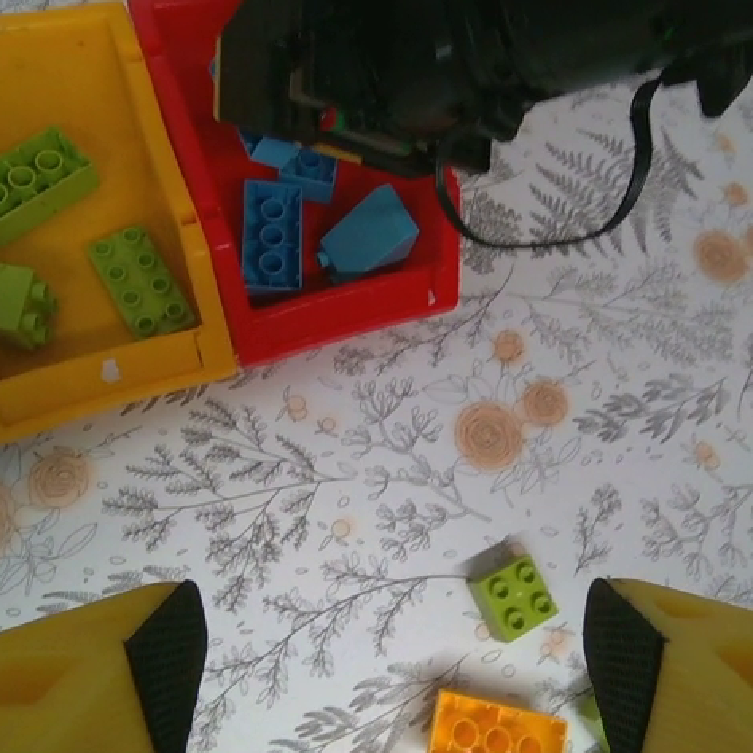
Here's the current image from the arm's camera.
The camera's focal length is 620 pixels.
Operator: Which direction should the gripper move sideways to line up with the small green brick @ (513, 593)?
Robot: right
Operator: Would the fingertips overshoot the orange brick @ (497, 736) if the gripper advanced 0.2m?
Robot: yep
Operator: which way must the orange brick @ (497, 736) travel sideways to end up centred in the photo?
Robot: left
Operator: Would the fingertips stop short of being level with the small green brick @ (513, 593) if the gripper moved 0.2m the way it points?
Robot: nope
